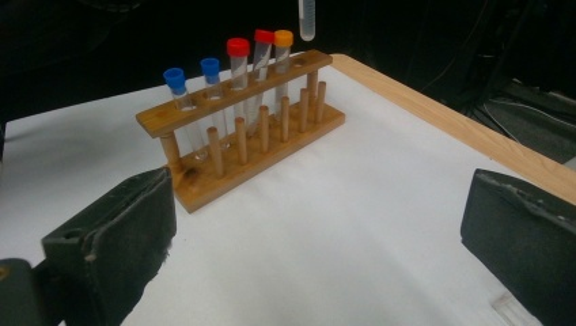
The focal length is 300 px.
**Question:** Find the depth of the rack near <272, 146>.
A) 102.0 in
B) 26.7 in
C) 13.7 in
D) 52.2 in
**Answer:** C

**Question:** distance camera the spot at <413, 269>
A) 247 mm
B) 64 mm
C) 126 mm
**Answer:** A

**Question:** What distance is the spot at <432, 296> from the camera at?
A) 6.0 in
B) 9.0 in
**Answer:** B

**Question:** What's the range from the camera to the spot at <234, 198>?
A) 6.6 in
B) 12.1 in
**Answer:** B

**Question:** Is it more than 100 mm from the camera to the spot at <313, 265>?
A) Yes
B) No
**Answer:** A

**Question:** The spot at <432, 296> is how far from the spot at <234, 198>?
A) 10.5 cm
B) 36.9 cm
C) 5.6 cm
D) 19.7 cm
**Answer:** D

